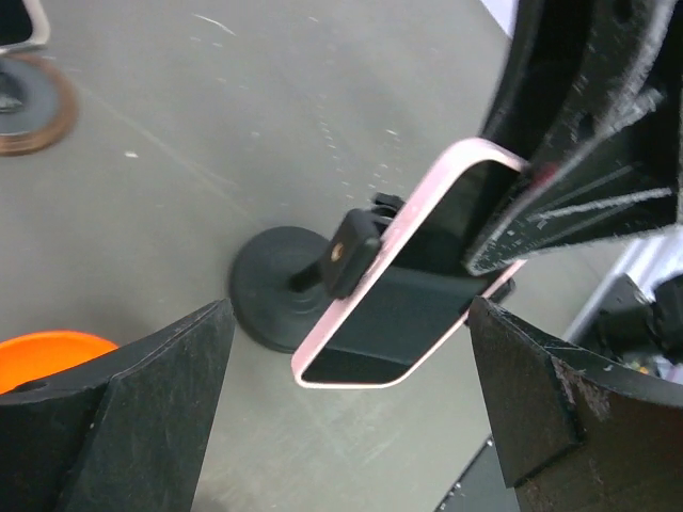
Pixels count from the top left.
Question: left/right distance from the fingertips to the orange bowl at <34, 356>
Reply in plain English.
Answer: The arm's lateral step to align the jaws with the orange bowl is 18.7 cm to the left.

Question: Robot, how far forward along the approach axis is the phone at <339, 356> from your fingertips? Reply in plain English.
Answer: The approach-axis offset between the TCP and the phone at <339, 356> is 1.3 cm.

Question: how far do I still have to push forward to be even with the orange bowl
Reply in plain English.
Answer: The approach depth from the fingertips to the orange bowl is about 2.9 cm.

